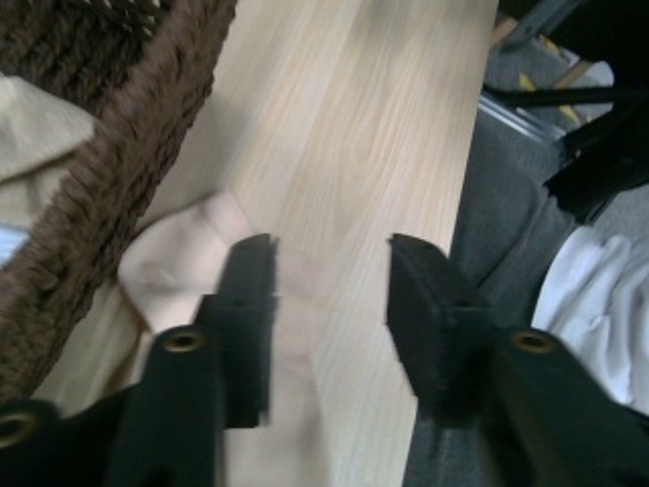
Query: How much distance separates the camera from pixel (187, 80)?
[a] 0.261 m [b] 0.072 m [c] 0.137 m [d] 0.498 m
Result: c
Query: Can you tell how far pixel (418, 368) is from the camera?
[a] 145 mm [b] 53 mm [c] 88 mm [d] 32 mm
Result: c
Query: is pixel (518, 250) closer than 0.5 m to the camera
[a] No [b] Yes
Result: b
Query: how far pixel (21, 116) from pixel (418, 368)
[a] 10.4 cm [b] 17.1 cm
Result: b
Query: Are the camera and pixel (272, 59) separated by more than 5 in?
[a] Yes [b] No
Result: a
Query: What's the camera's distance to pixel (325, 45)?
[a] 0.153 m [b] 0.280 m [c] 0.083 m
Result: b
